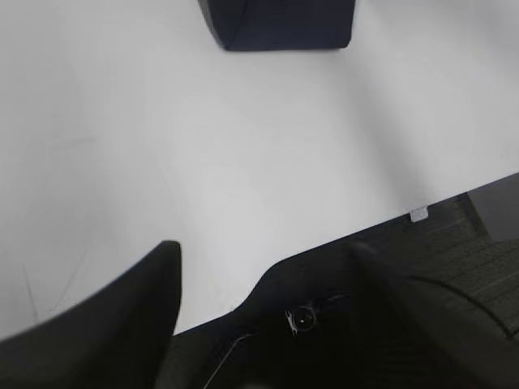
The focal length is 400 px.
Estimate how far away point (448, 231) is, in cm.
123.7
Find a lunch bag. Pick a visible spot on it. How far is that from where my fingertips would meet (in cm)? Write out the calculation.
Where the fingertips would meet: at (267, 286), depth ≈ 12.0 cm
Lunch bag: at (284, 24), depth ≈ 35.7 cm
Ahead = object depth − fingertip depth = 35.7 − 12.0 = 23.7 cm
Right of the fingertips ≈ 2.0 cm
Down from the fingertips ≈ -17.1 cm
Straight-line distance = √(ahead² + right² + down²) = √(23.7² + 2.0² + (-17.1)²) = 29.3 cm
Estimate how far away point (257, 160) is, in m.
0.366
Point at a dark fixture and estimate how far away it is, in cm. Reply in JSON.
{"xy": [304, 318], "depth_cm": 90.1}
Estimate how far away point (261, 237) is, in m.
0.343
